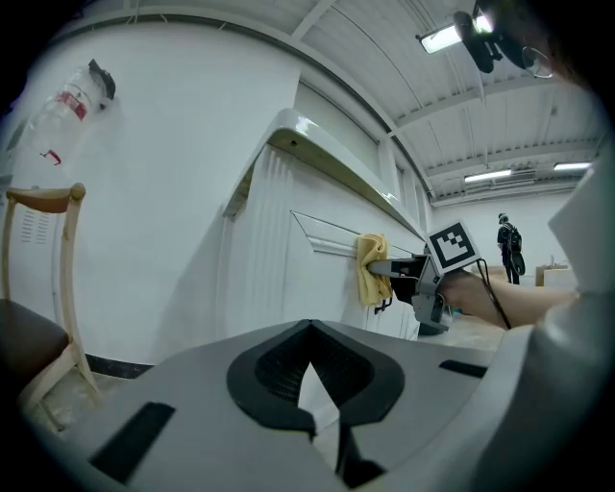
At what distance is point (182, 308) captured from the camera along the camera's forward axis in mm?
445

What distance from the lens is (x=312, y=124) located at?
0.601ft

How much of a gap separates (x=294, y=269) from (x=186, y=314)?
1.924ft

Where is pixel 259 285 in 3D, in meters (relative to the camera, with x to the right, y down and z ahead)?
(-0.058, 0.047, 0.166)

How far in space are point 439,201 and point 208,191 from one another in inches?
221.00

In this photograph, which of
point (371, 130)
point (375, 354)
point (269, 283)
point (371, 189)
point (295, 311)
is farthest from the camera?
point (371, 130)

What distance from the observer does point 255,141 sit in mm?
668

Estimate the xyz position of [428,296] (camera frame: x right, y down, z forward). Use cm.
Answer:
(18.9, 7.8, 18.5)

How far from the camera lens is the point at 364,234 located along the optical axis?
294mm

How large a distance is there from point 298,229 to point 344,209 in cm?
12.0

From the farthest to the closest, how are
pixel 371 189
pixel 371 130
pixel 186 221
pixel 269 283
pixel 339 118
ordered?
pixel 371 130, pixel 339 118, pixel 186 221, pixel 371 189, pixel 269 283

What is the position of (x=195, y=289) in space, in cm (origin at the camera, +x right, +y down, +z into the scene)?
(-45.3, 17.3, 48.7)

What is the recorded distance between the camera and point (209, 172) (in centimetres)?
53.6

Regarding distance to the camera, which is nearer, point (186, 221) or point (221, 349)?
point (221, 349)

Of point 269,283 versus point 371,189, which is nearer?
point 269,283

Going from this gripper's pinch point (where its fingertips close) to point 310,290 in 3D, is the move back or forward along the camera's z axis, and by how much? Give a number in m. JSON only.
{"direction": "forward", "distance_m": 0.107}

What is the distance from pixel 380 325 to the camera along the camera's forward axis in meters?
0.361

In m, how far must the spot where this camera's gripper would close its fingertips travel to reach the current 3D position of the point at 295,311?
0.097

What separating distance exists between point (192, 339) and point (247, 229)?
639mm

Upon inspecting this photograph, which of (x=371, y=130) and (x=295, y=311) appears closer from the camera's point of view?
(x=295, y=311)

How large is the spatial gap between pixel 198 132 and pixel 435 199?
18.773 feet

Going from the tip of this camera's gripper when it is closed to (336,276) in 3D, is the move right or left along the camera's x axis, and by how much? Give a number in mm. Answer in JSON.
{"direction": "right", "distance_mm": 44}

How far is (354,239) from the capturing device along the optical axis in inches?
11.39

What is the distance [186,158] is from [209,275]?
53.4 centimetres

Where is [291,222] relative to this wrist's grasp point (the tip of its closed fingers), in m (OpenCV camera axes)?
(-0.031, -0.087, 0.088)

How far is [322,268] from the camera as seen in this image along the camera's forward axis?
0.777 ft

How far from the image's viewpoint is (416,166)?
2.579 metres
